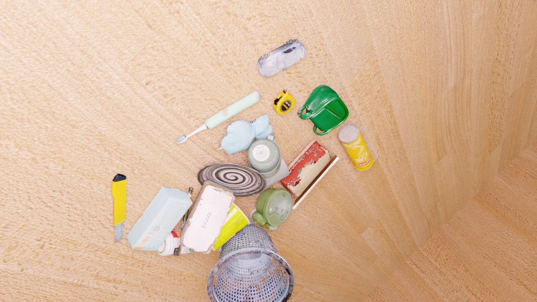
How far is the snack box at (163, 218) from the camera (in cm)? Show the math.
Endpoints: (179, 189), (134, 249)
Actual size ≈ 18.9 cm
Size in the image = √((179 − 134)² + (249 − 189)²) = 75 px
Focal length ≈ 380 px
Depth = focal length × actual size / size in the image = 380 × 18.9 / 75 = 95.8 cm
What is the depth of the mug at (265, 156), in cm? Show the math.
Endpoints: (270, 135), (270, 177)
Actual size ≈ 10.8 cm
Size in the image = 177 − 135 = 42 px
Depth = focal length × actual size / size in the image = 380 × 10.8 / 42 = 97.7 cm
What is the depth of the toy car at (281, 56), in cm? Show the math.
Endpoints: (258, 71), (303, 45)
Actual size ≈ 12.0 cm
Size in the image = √((303 − 258)² + (71 − 45)²) = 52 px
Depth = focal length × actual size / size in the image = 380 × 12.0 / 52 = 87.7 cm
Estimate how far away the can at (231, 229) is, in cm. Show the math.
Endpoints: (213, 249), (246, 216)
Actual size ≈ 14.4 cm
Size in the image = √((246 − 213)² + (249 − 216)²) = 47 px
Depth = focal length × actual size / size in the image = 380 × 14.4 / 47 = 116.4 cm
